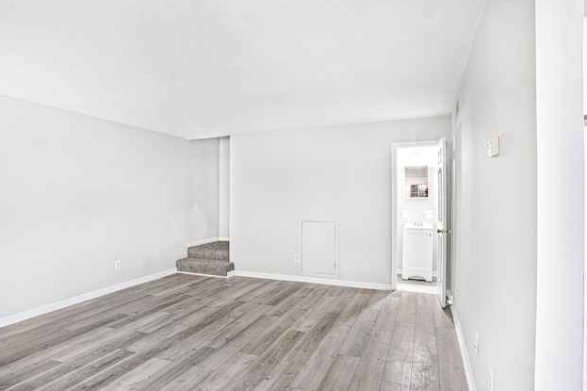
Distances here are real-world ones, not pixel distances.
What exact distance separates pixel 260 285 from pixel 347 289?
4.31 ft

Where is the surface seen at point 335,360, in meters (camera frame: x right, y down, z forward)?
(0.35, 1.37, 2.67)

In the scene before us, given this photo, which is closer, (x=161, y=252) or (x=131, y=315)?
(x=131, y=315)

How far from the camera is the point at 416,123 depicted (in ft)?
14.9

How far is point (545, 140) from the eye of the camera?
0.95 m

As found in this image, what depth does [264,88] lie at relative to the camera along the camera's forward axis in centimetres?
327

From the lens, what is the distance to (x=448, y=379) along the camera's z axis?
239 centimetres

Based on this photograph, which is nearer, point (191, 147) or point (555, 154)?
point (555, 154)

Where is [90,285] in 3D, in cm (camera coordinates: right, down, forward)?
(-270, 119, 429)

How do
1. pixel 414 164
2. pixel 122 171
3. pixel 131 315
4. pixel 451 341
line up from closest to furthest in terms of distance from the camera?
pixel 451 341 → pixel 131 315 → pixel 122 171 → pixel 414 164

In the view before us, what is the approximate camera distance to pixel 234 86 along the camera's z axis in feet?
10.5

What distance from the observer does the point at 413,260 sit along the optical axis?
5.31 m

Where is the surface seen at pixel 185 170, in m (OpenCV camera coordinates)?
(-2.00, -0.47, 5.93)

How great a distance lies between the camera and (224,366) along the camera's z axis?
2588 millimetres

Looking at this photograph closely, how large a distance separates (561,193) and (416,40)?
5.72ft

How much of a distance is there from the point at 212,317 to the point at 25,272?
2.13m

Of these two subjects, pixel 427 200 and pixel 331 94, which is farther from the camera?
pixel 427 200

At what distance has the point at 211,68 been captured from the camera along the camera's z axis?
9.02 feet

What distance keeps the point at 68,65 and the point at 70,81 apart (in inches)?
17.4

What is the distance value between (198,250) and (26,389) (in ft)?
11.8

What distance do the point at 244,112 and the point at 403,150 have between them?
9.80 ft

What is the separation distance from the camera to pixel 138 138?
500 centimetres

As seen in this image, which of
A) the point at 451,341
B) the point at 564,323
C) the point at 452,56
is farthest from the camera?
the point at 451,341
